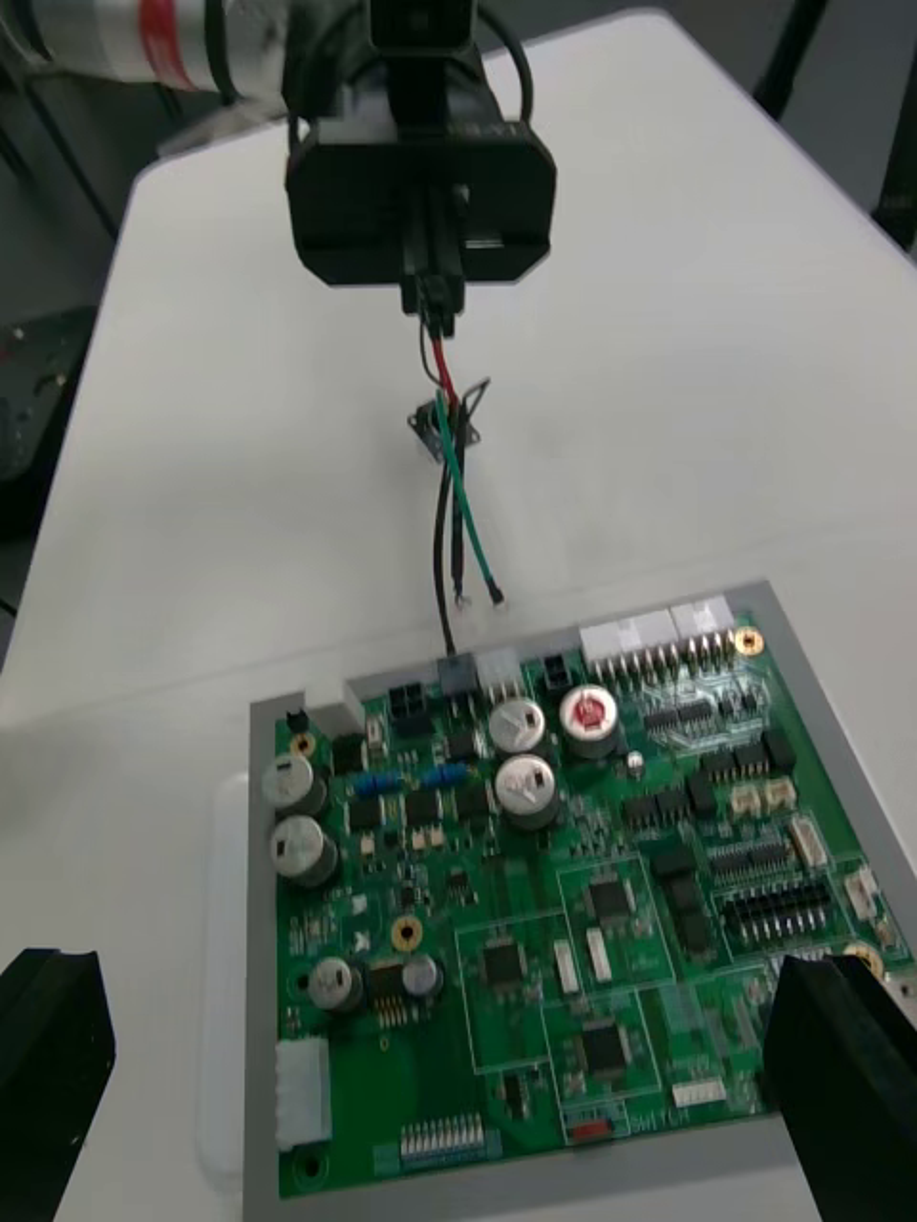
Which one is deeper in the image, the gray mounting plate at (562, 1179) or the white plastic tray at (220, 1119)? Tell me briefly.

The white plastic tray, I'd say.

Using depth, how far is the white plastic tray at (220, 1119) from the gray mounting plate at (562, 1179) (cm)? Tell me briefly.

Close to 11.8 centimetres.

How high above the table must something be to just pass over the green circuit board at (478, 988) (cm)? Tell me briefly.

Its top is 15.8 centimetres up.

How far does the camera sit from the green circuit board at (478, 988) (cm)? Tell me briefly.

20.8 centimetres or so.

